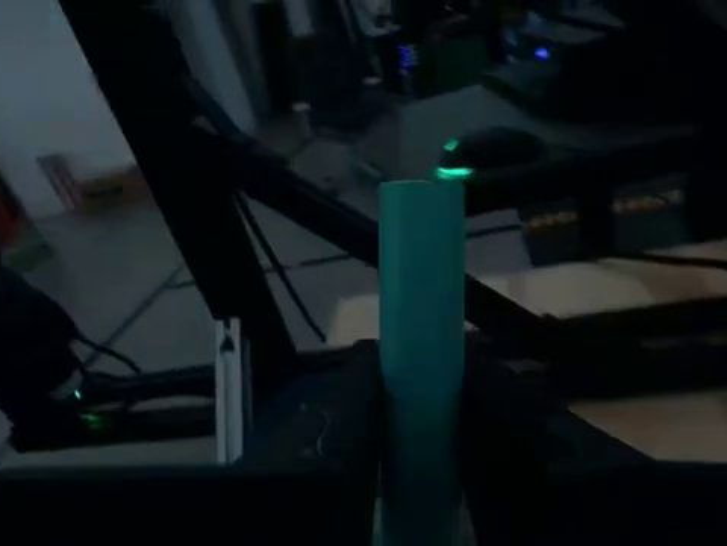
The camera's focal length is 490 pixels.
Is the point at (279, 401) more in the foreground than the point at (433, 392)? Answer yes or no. No
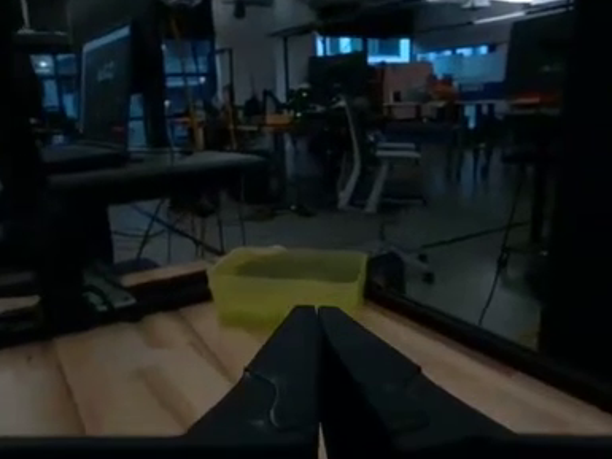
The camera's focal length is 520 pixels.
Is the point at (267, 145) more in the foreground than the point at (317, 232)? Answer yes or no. No
